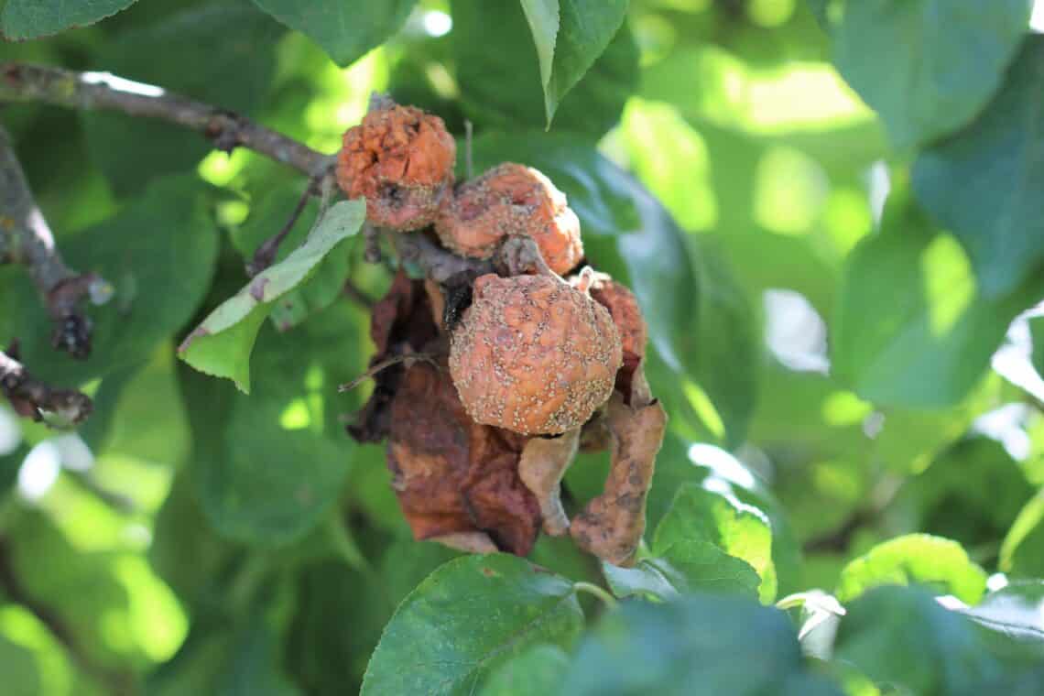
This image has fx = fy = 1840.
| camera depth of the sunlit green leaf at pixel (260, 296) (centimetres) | 33.8 |
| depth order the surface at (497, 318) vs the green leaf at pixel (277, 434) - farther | green leaf at pixel (277, 434) |
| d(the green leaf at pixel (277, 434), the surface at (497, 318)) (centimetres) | 13.7 |
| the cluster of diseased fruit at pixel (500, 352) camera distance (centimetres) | 35.3 |
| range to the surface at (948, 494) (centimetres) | 52.4 |
